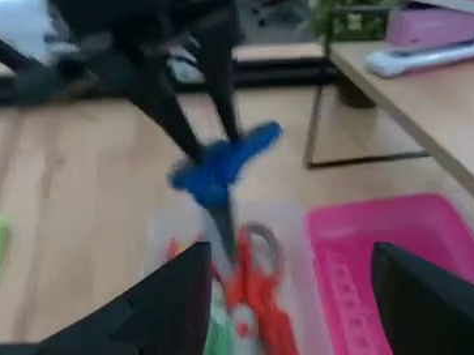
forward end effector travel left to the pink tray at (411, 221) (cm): 26.8
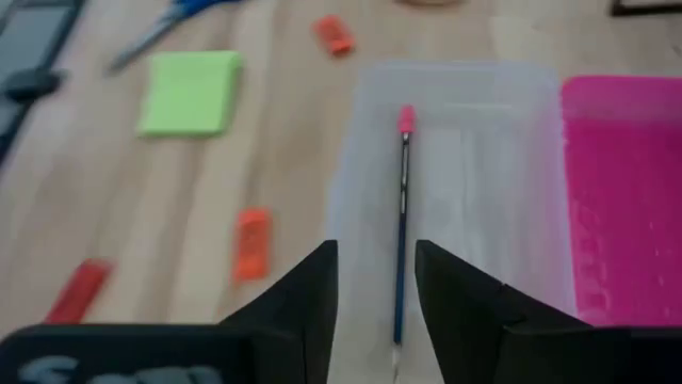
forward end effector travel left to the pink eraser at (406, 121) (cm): 17.3
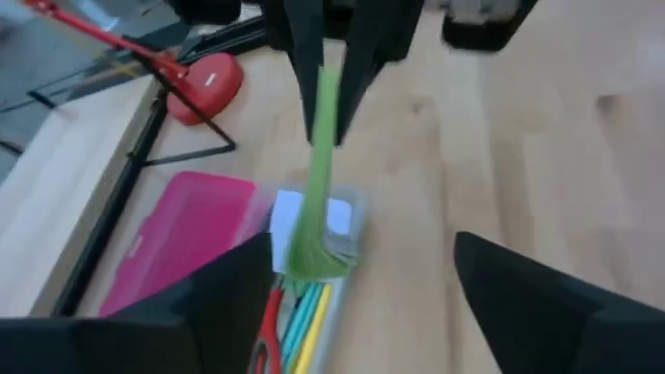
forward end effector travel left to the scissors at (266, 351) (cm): 13.3
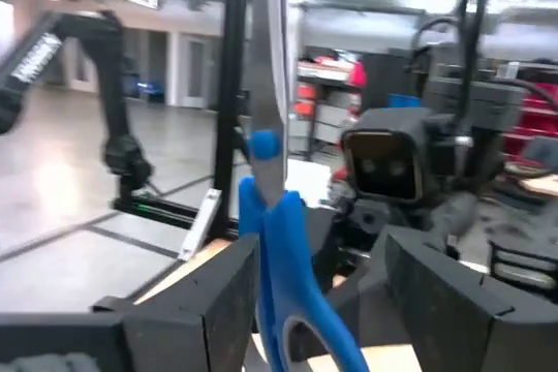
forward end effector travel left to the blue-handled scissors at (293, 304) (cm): 0.6
